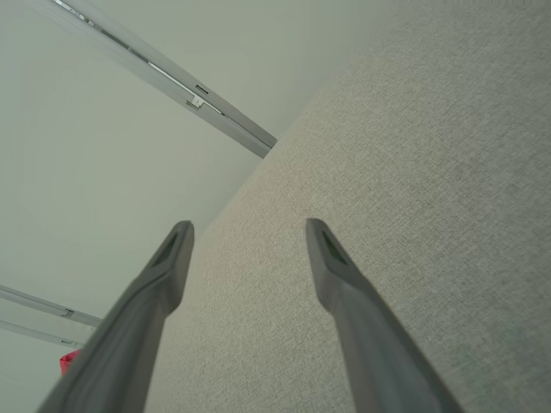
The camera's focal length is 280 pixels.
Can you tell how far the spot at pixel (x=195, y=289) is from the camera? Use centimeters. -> 40.7
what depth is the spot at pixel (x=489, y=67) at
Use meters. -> 0.211
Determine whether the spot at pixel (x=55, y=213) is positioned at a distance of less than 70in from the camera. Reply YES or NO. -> YES
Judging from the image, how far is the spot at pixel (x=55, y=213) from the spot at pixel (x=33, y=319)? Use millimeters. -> 471
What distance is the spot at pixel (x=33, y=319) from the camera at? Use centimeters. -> 91.3
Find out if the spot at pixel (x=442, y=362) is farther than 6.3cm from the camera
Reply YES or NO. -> YES
